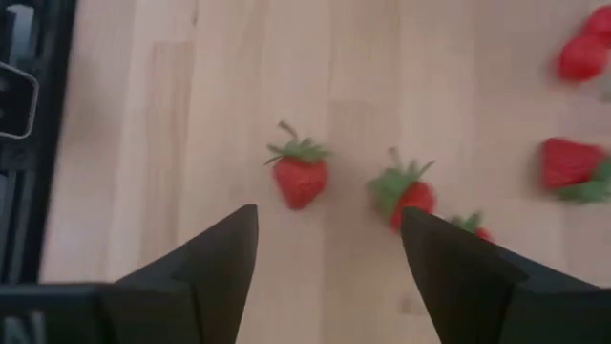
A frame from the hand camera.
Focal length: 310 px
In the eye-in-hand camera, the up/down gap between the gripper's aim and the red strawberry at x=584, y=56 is 6 centimetres up.
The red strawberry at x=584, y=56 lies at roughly 18 centimetres from the camera.
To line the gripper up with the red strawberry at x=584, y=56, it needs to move 15 centimetres right.
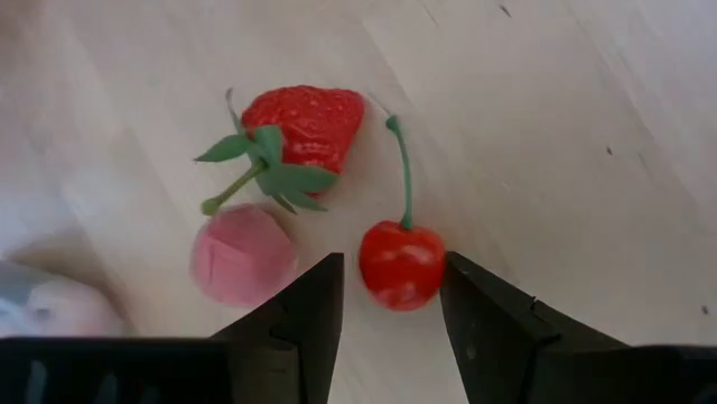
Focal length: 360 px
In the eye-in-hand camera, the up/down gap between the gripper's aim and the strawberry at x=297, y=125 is 4 centimetres up.
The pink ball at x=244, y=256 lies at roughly 10 centimetres from the camera.
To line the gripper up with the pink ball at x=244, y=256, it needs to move 4 centimetres left.
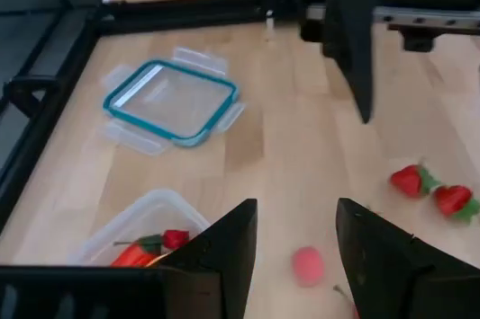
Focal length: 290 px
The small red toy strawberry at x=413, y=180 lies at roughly 29 centimetres from the camera.
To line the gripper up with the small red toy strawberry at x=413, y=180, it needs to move 13 centimetres right.
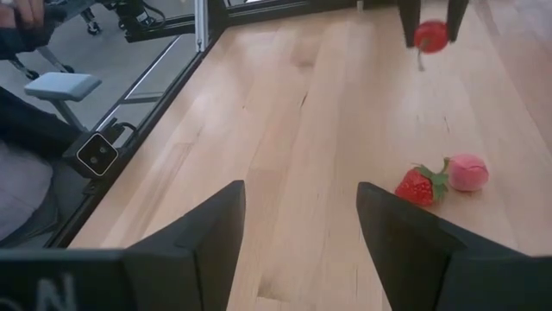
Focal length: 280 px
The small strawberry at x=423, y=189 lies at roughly 23 centimetres from the camera.
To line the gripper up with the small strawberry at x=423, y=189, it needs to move 11 centimetres right.
